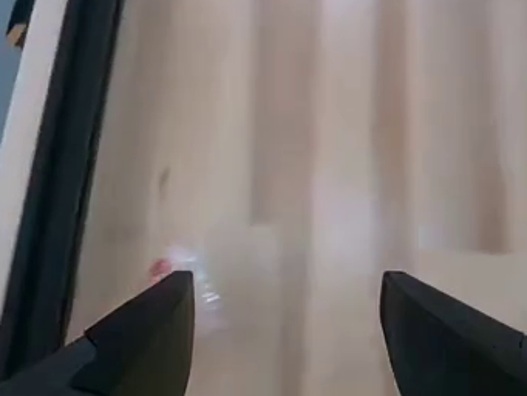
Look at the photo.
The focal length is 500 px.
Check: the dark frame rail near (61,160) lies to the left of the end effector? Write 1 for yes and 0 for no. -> 1
